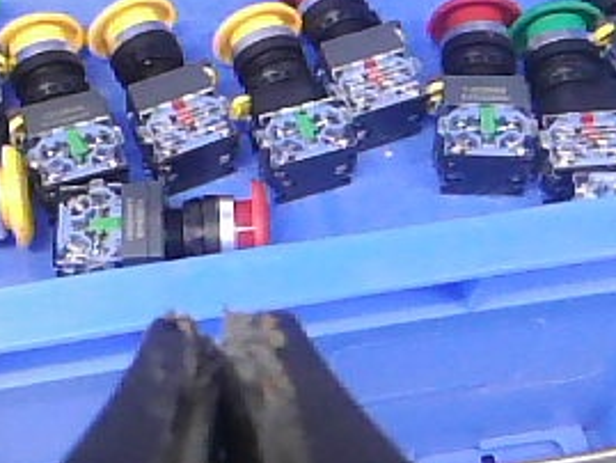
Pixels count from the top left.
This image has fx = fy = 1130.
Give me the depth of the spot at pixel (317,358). ~10.1 cm
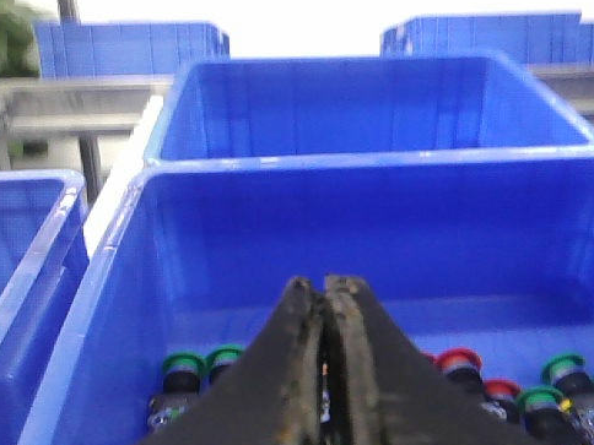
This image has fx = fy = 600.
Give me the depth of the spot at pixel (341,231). ~55.5 cm
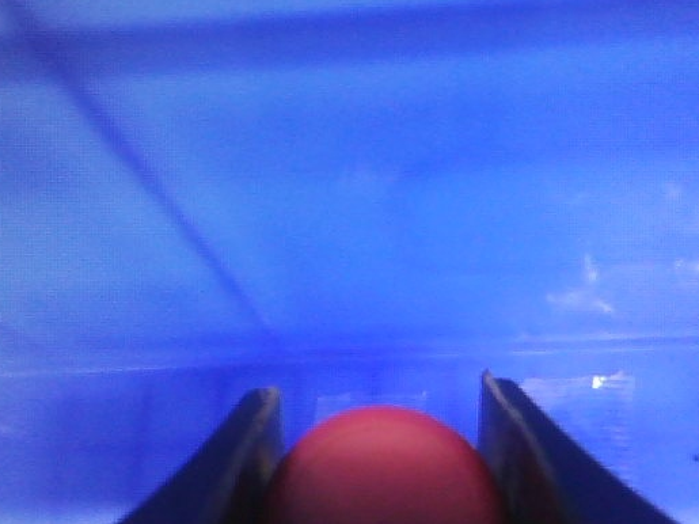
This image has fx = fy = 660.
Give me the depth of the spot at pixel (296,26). ~7.3 cm
